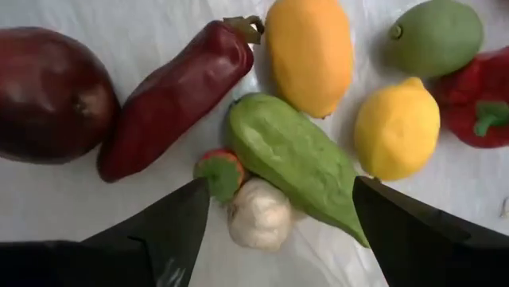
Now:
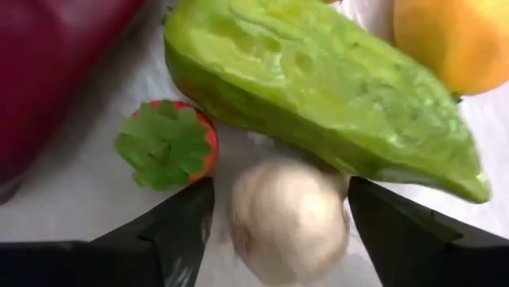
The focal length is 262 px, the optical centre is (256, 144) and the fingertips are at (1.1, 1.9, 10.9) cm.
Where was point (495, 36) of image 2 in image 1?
[394, 157]
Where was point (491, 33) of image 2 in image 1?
[392, 156]
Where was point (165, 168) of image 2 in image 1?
[215, 182]
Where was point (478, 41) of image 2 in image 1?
[387, 157]
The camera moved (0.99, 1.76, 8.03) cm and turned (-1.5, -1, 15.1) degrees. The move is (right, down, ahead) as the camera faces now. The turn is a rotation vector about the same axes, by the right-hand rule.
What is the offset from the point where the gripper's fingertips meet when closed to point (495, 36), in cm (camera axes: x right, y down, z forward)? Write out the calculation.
In image 1: (394, 157)
Lens distortion: small
Corrected for the turn = (394, 157) rotated by (1.5, 1, -15.1) degrees = (398, 113)
Disparity in x = 398 - 495 = -97 px
Pixels from centre = 398 - 256 = 142 px
Depth = (focal length * move right - pixels from centre * move ahead) / disparity = (262 * 0.99 - 142 * 8.03) / (-97) = (259.38 - 1140.26) / (-97) = -880.88 / (-97) = 9.1 cm
Right of the camera = (x - centre x) * depth / focal length = (495 - 256) * 9.1 / 262 = 8.3 cm
Down from the camera = (y - centre y) * depth / focal length = (36 - 144) * 9.1 / 262 = -3.8 cm
From the fingertips = (right, down, depth) - fingertips = (8.3, -3.8, 9.1) - (1.1, 1.9, 10.9) = (7.2, -5.7, -1.8) cm
Between the fingers? no
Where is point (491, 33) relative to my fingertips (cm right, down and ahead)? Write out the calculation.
In image 1: (392, 156)
Lens distortion: small
Corrected for the turn = (392, 156) rotated by (1.5, 1, -15.1) degrees = (395, 112)
Disparity in x = 395 - 491 = -96 px
Pixels from centre = 395 - 256 = 139 px
Depth = (focal length * move right - pixels from centre * move ahead) / disparity = (262 * 0.99 - 139 * 8.03) / (-96) = (259.38 - 1116.17) / (-96) = -856.79 / (-96) = 8.9 cm
Right of the camera ≈ 8.1 cm
Down from the camera ≈ -3.9 cm
From the fingertips = (right, down, depth) - fingertips = (8.1, -3.9, 8.9) - (1.1, 1.9, 10.9) = (7.0, -5.8, -2.0) cm
Between the fingers? no
